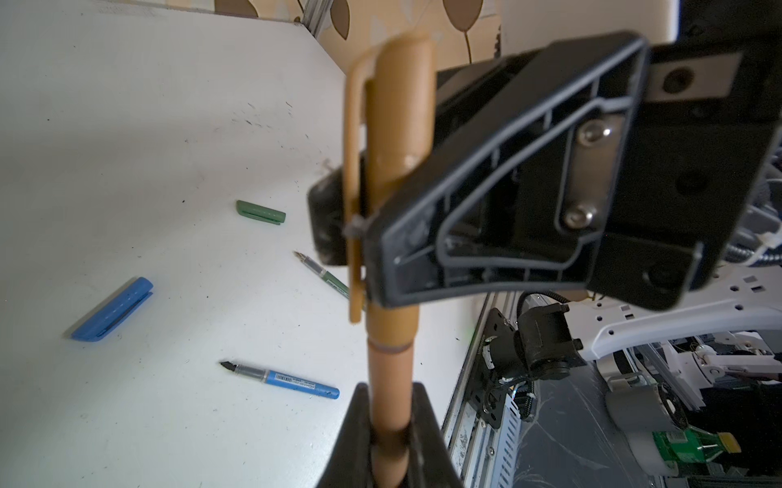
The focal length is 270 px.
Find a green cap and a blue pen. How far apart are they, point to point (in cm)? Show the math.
Green cap: at (251, 210), depth ≈ 33.8 cm
Blue pen: at (270, 377), depth ≈ 27.0 cm
Gap across the image ≈ 17.0 cm
Depth gap = 33.8 - 27.0 = 6.8 cm
Straight-line distance = √(gap across the image² + depth gap²) = √(17.0² + 6.8²) = 18.3 cm
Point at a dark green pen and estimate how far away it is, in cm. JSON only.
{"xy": [327, 277], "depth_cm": 35.9}
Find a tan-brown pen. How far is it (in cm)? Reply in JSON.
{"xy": [392, 75], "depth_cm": 4.6}
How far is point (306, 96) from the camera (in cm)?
52.3
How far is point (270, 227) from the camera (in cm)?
35.3
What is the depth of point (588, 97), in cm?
6.4
